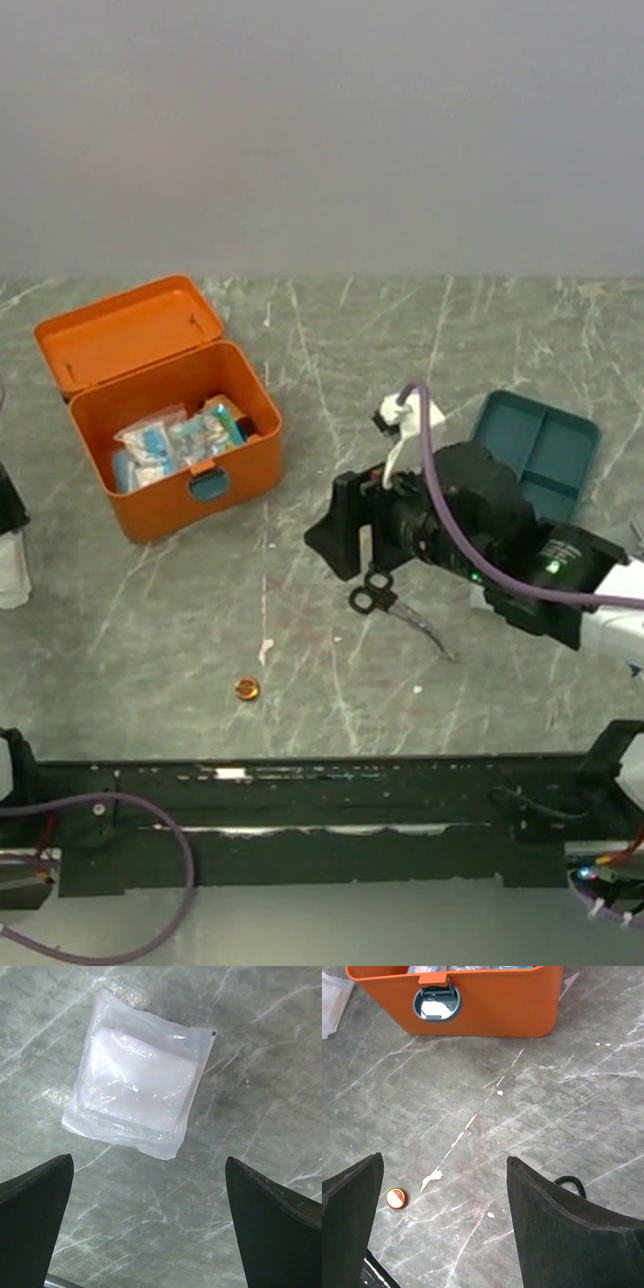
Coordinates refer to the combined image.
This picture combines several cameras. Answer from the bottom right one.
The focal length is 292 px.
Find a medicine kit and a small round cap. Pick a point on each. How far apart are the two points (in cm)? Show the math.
Medicine kit: at (487, 1012), depth ≈ 31.1 cm
Small round cap: at (397, 1199), depth ≈ 36.1 cm
Difference in the image plane ≈ 23.7 cm
Depth difference = 36.1 - 31.1 = 5.0 cm
Total distance = √(difference in the image plane² + depth difference²) = √(23.7² + 5.0²) = 24.2 cm
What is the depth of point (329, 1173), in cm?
41.1
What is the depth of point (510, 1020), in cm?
32.1
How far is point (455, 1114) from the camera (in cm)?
36.6
